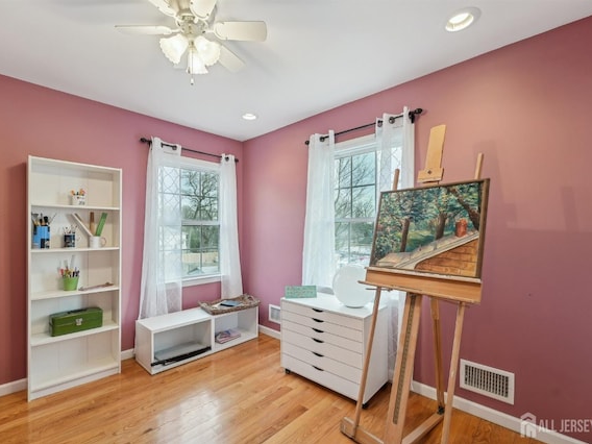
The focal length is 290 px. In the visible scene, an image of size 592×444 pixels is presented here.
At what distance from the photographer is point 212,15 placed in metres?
1.63

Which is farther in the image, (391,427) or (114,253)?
(114,253)

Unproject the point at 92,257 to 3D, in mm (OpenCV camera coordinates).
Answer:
(-1875, 331, 2634)

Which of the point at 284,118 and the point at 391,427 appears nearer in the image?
the point at 391,427

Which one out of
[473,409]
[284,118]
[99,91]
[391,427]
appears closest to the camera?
[391,427]

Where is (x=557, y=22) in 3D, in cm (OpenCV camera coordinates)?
(154, -118, 168)

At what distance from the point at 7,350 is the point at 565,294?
3.93 meters

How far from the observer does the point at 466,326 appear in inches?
79.6

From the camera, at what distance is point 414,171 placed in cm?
228

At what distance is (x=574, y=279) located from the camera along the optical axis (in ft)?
5.43

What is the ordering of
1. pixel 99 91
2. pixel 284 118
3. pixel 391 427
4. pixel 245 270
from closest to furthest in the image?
pixel 391 427 < pixel 99 91 < pixel 284 118 < pixel 245 270

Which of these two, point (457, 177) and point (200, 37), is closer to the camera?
point (200, 37)

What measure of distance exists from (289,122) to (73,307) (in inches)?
109

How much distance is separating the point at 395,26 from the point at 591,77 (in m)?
1.15

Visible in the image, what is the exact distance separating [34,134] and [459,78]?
133 inches

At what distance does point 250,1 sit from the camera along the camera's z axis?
1.53 meters

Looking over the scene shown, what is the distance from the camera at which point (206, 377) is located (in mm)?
2511

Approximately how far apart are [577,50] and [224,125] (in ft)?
9.69

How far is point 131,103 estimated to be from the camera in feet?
8.94

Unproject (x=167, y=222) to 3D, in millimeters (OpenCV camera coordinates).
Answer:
(-1372, 5, 3051)

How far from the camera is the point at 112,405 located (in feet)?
6.90

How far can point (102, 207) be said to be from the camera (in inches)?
98.4

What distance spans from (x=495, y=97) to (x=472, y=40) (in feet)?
1.33
